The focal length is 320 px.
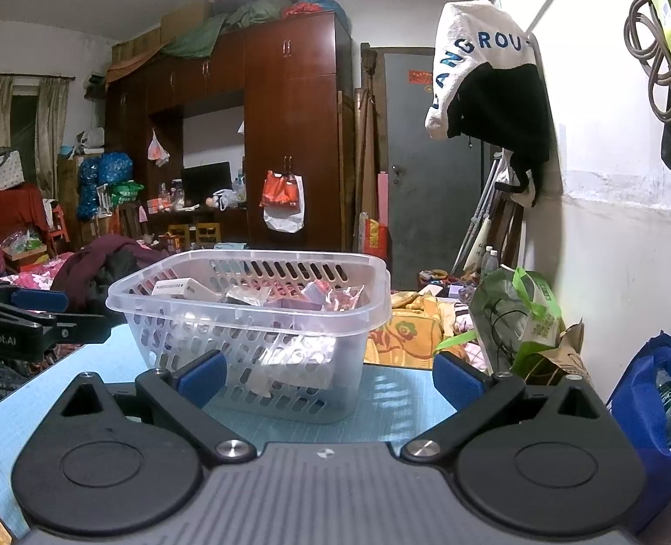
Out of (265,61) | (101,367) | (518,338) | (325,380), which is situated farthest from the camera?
(265,61)

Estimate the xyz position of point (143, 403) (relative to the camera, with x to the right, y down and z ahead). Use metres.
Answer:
(-0.054, 0.036, 0.074)

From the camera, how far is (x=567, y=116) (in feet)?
2.458

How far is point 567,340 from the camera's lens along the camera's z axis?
711mm

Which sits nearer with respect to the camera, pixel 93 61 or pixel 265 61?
pixel 265 61

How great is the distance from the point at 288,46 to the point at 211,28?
82.3 cm

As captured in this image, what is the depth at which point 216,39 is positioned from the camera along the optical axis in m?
2.114

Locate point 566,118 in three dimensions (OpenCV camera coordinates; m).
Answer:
(0.741, -0.496, 0.757)

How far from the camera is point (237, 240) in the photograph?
8.626 ft

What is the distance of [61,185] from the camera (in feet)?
8.106

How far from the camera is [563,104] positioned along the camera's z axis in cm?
75.4

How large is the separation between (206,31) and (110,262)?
2377 mm

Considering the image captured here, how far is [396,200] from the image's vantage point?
2497 mm

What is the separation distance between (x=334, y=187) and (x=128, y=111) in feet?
7.822

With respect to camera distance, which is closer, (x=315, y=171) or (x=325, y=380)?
(x=325, y=380)

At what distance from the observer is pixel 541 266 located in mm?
1065

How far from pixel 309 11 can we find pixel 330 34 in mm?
300

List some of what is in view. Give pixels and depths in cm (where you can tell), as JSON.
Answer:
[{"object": "green bag", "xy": [521, 320]}, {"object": "orange blanket", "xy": [403, 329], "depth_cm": 88.5}, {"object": "blue table", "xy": [403, 398], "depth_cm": 32.5}]
